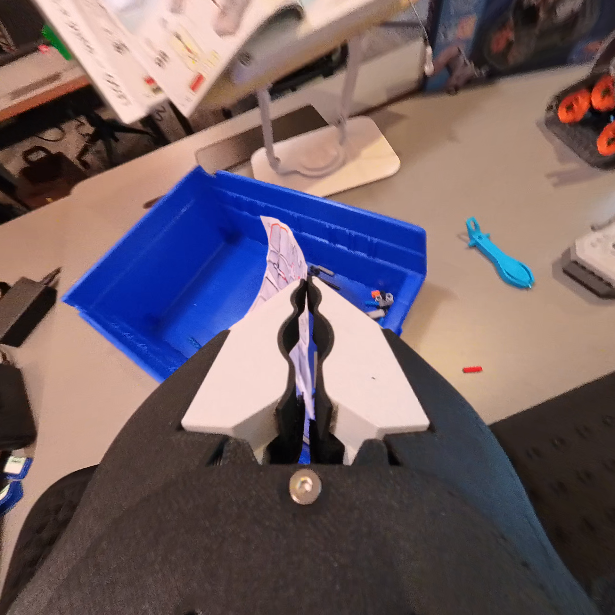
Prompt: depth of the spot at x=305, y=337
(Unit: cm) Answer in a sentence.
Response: Seen from the camera, the spot at x=305, y=337 lies at a depth of 16.7 cm.

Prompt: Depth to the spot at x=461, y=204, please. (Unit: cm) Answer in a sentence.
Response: From the lens, the spot at x=461, y=204 is about 34.5 cm away.

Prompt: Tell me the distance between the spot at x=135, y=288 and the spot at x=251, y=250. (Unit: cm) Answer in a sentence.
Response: The distance of the spot at x=135, y=288 from the spot at x=251, y=250 is about 15.2 cm.

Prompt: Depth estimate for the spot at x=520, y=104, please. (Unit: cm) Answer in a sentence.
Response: In this image, the depth of the spot at x=520, y=104 is roughly 40.9 cm.

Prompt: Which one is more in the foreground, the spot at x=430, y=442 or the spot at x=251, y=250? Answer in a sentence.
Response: Of the spot at x=430, y=442 and the spot at x=251, y=250, the lower depth value goes to the spot at x=430, y=442.

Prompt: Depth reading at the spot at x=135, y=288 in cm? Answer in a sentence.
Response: The photo places the spot at x=135, y=288 at a depth of 30.1 cm.

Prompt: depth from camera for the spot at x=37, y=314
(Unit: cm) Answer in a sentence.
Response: The distance between the camera and the spot at x=37, y=314 comes out to 40.2 cm.

